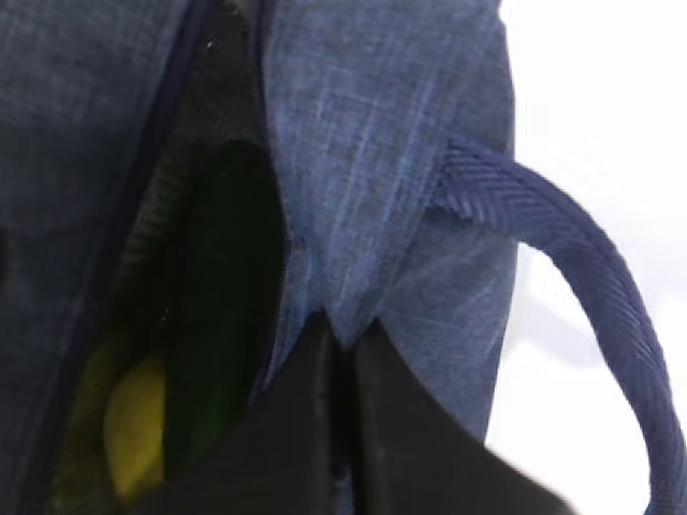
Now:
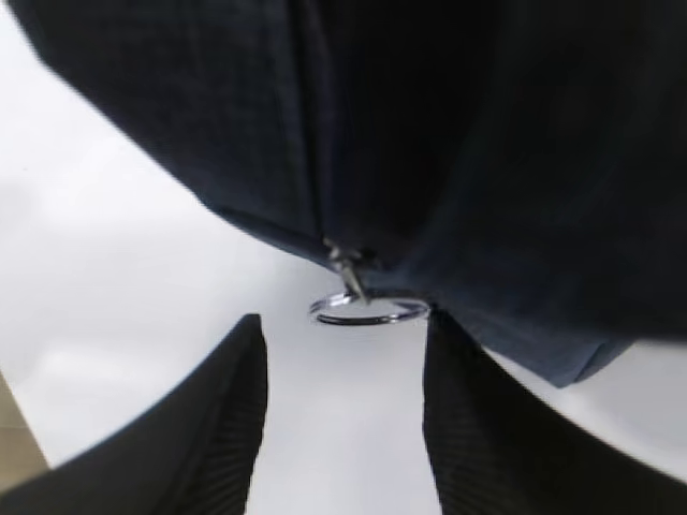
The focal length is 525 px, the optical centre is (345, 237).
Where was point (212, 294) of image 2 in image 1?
out of view
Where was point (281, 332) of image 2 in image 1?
out of view
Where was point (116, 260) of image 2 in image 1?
out of view
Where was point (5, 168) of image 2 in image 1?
out of view
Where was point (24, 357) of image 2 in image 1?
out of view
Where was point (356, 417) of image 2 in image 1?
out of view
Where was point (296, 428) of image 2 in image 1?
out of view
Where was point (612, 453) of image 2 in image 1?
on the gripper
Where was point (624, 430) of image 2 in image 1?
out of view
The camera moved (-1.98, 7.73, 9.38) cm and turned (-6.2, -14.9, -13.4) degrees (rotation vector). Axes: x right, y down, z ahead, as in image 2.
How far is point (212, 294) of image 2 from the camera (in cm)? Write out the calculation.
Match in image 1: out of view, so can't triangulate
Depth ≈ 23.4 cm
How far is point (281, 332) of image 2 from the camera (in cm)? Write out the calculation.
Match in image 1: out of view, so can't triangulate
Depth ≈ 21.9 cm
